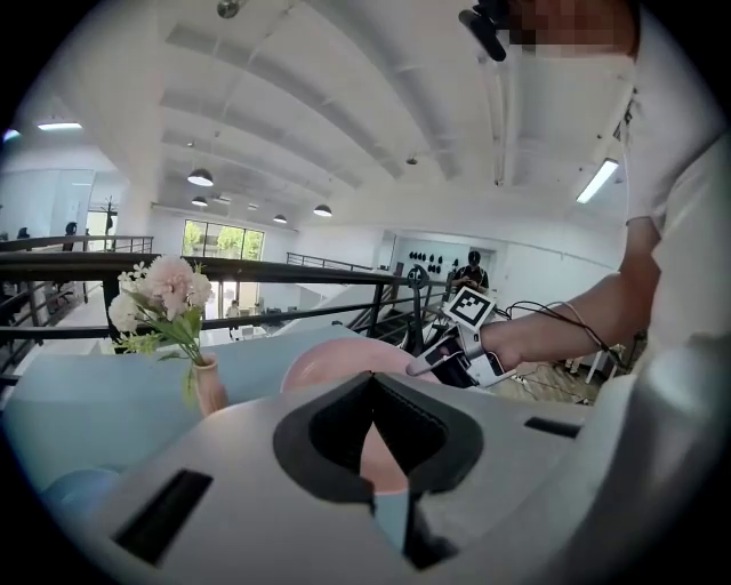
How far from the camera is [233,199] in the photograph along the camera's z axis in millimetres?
4417

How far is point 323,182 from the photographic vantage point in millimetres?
4807

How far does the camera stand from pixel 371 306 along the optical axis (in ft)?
4.32

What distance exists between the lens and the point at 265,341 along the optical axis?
55.5 cm

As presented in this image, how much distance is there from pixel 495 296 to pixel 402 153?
13.538 ft

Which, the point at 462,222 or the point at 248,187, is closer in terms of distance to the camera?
the point at 462,222

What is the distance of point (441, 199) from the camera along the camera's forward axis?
386.0 cm

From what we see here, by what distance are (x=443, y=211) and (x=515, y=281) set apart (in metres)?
2.38

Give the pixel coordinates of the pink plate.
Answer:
(332,360)

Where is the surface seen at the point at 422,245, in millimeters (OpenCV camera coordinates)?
(1883, -1507, 5779)

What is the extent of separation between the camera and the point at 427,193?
402.1 cm

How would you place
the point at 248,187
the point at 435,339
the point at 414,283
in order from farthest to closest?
the point at 248,187
the point at 435,339
the point at 414,283

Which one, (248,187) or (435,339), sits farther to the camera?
(248,187)

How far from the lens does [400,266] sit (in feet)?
15.00

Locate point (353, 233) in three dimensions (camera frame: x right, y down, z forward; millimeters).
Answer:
(-460, -1744, 5354)

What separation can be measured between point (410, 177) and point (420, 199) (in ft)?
2.38

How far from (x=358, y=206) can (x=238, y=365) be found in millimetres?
5517

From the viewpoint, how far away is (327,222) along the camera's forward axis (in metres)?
5.80
